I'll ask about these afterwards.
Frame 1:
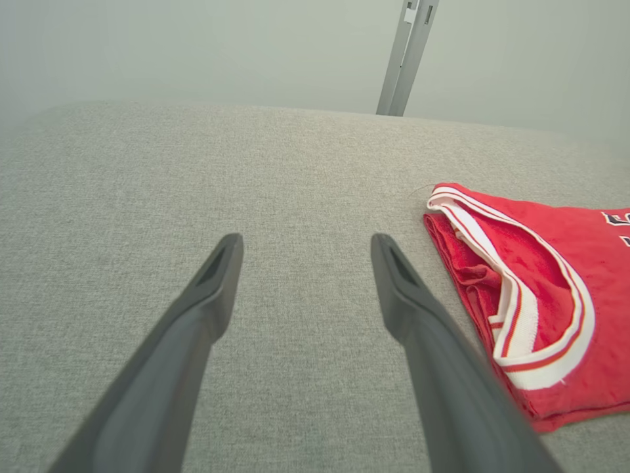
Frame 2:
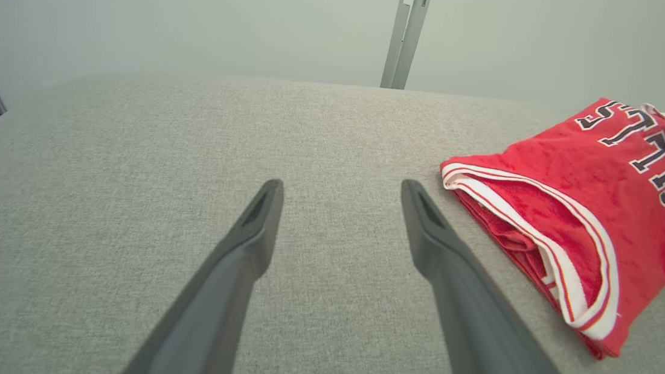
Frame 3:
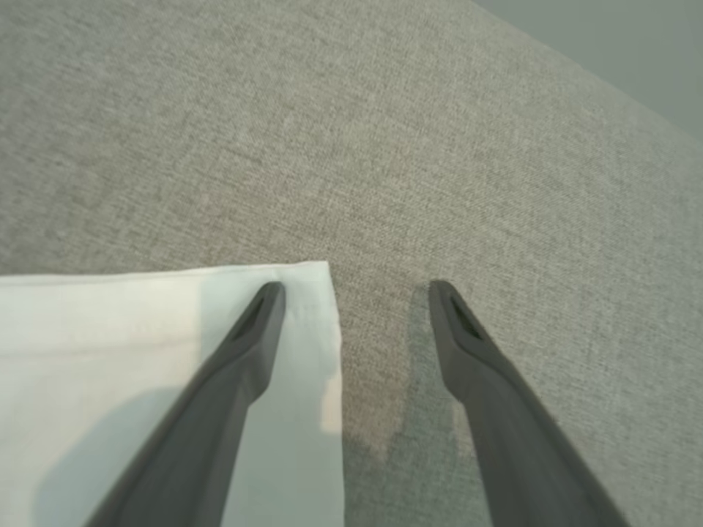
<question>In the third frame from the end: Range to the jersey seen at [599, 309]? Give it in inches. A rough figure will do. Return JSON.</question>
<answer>{"estimate_in": 8}</answer>
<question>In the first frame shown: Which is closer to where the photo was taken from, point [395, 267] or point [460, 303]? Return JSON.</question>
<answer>{"estimate": "point [395, 267]"}</answer>
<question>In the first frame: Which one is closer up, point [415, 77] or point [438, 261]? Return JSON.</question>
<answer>{"estimate": "point [438, 261]"}</answer>
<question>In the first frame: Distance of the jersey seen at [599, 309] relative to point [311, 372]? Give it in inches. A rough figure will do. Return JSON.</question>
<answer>{"estimate_in": 8}</answer>
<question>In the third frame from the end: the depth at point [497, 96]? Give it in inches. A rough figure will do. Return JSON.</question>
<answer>{"estimate_in": 32}</answer>
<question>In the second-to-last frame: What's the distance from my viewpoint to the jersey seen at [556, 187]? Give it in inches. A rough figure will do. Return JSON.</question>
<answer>{"estimate_in": 10}</answer>
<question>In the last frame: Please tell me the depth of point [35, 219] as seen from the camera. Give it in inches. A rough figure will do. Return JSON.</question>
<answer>{"estimate_in": 3}</answer>
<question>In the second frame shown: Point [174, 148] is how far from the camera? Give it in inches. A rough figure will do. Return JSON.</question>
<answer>{"estimate_in": 11}</answer>
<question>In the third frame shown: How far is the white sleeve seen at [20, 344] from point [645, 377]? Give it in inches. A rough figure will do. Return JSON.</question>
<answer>{"estimate_in": 8}</answer>
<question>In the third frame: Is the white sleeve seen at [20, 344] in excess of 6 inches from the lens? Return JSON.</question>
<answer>{"estimate": false}</answer>
